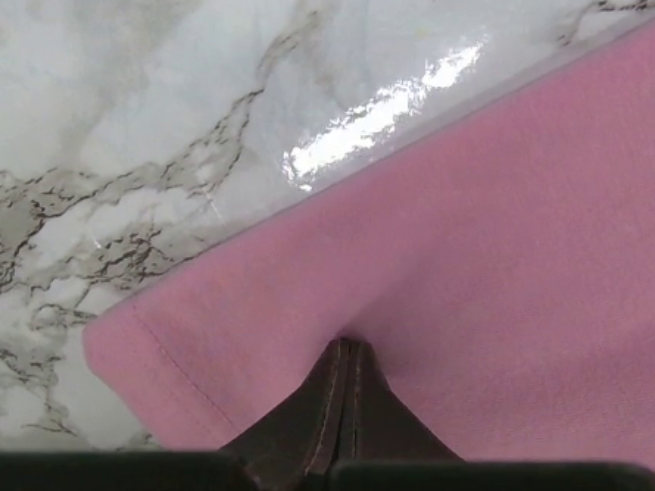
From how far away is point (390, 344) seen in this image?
0.144 meters

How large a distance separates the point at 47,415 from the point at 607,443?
175 millimetres

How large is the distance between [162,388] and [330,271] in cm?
6.8

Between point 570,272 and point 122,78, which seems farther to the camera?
point 122,78

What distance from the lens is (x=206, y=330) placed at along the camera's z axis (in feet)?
0.527

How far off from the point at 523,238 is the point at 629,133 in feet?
0.099

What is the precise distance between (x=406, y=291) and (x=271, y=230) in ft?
0.120

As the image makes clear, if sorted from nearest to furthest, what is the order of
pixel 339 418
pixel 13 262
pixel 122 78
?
pixel 339 418, pixel 122 78, pixel 13 262

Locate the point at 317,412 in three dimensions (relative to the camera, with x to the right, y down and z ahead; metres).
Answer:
(-0.002, 0.028, 0.095)

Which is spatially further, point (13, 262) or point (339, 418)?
point (13, 262)

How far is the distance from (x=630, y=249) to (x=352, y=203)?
62 mm

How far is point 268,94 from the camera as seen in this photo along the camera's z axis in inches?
5.32

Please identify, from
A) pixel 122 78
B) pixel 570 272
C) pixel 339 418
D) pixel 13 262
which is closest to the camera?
pixel 339 418

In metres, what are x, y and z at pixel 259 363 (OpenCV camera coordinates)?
(-0.018, 0.032, 0.158)

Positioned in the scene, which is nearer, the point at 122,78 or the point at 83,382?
the point at 122,78

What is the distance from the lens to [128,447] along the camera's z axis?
0.192 m

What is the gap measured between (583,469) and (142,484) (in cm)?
2.6

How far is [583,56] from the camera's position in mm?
112

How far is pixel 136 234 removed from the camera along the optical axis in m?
0.160

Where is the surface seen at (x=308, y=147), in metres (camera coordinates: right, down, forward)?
(-0.004, -0.023, 0.136)

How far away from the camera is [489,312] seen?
0.133m

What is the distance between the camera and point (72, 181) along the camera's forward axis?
160 mm

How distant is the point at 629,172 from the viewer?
0.373 feet
